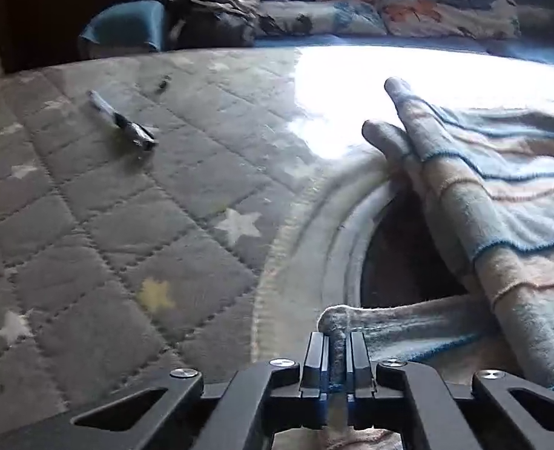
how far apart the pen located at (120, 120) and the point at (517, 91)
(in centimeters) Leave out the unit. Answer: 35.3
Say how far the point at (357, 53) is from the point at (315, 256). (in centimeters) Leave out the unit. Answer: 30.2
delta depth the pen located at (120, 120) vs the point at (482, 307) in centimeters? Leave out the unit. Answer: 14.7
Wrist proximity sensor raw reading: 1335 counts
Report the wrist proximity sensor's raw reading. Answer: 1335 counts
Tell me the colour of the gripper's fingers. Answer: The gripper's fingers are black.
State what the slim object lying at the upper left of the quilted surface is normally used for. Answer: writing or drawing
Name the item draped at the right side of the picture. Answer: a striped cloth
